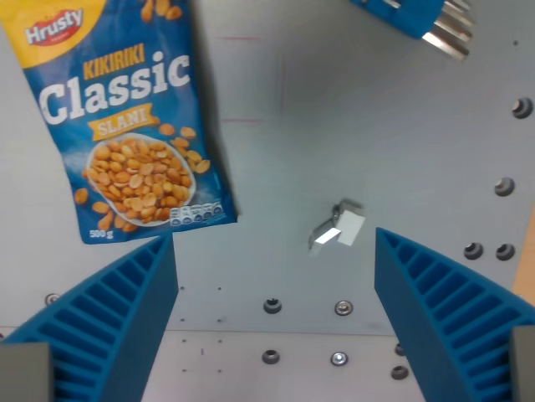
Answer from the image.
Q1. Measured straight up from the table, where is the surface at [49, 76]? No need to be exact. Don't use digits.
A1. three centimetres

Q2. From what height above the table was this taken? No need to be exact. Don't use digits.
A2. forty-two centimetres

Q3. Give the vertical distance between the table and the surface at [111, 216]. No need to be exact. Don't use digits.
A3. two centimetres

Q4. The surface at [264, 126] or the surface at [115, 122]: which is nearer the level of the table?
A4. the surface at [264, 126]

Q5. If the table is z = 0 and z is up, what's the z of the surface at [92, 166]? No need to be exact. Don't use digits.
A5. three centimetres

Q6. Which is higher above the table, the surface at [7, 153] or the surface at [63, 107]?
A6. the surface at [63, 107]

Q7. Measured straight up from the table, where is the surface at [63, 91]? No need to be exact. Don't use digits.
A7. three centimetres

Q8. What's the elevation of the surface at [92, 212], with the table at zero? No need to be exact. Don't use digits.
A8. two centimetres

